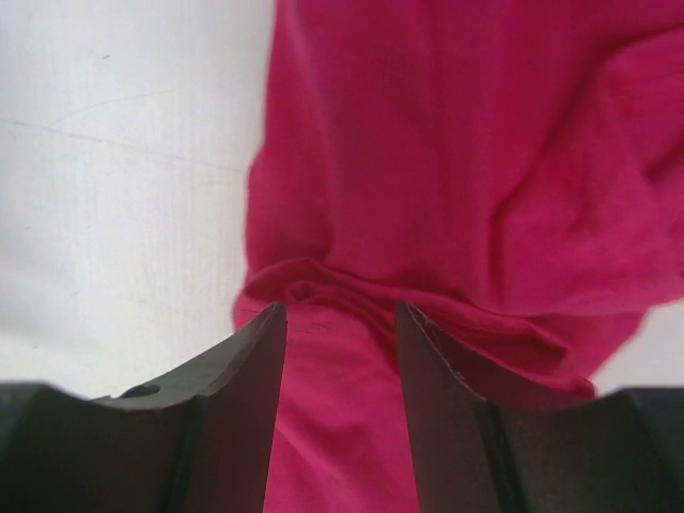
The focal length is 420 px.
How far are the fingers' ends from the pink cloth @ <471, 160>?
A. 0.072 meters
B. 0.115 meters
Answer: A
